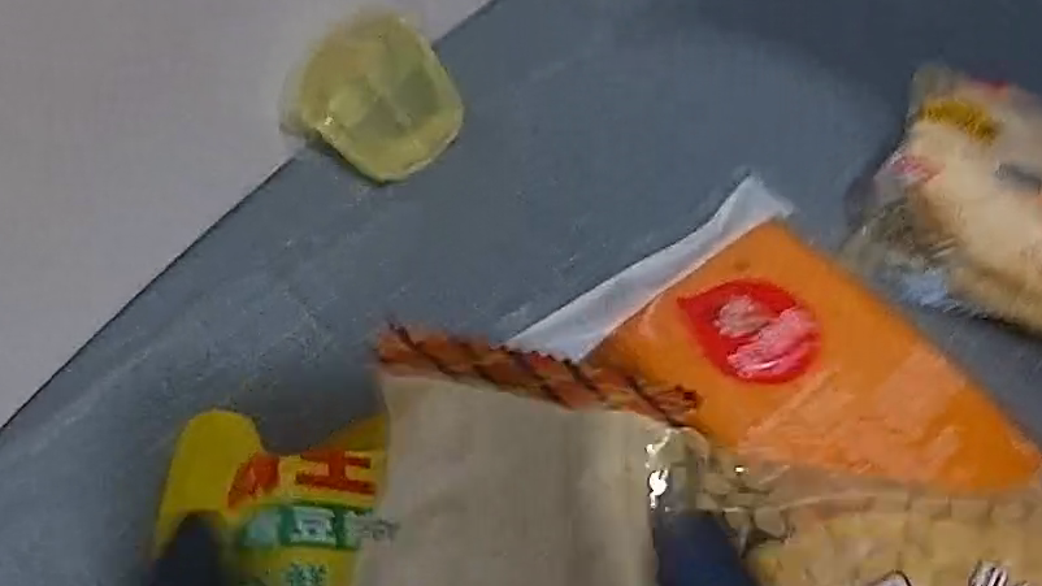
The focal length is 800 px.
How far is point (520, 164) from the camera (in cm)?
20.5
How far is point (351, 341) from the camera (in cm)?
17.9
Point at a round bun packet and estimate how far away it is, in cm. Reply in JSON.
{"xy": [1028, 209], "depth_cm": 15.4}
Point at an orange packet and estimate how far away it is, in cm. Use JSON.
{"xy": [833, 378], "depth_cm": 14.4}
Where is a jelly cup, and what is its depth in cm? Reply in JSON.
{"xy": [378, 99], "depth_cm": 19.5}
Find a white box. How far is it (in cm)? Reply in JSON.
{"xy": [53, 92], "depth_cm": 14.7}
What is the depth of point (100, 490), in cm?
16.4
